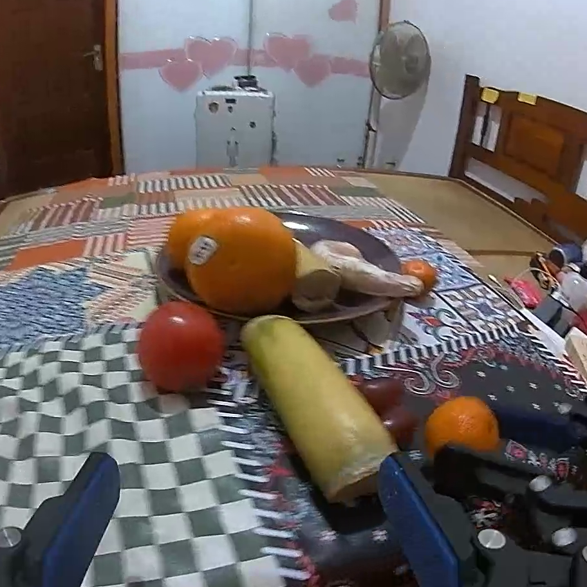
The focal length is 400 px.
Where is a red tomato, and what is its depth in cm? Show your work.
Pixel: (182, 340)
Opposite edges: (169, 390), (193, 303)
Size in the image = sqrt((193 - 169)**2 + (390 - 303)**2) = 90 px
Actual size ~ 4.8 cm
Depth = focal length * actual size / size in the image = 400 * 4.8 / 90 = 21.3 cm
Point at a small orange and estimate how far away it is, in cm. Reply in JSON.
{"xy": [465, 421], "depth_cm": 14.8}
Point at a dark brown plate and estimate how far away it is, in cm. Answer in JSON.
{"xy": [171, 275], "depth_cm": 28.2}
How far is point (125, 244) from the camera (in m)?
0.80
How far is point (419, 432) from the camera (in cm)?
19.4
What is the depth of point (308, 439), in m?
0.17
